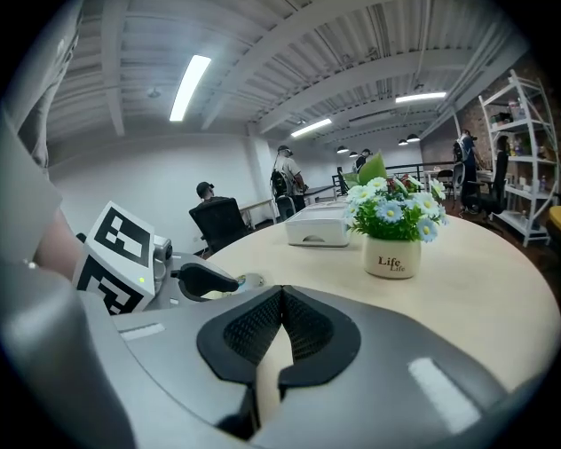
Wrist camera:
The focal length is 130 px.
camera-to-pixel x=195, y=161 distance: 2.4m
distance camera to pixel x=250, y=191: 3.4m
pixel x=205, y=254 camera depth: 2.5m
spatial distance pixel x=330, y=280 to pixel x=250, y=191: 3.4m
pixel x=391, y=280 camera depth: 0.2m
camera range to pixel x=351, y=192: 0.2m
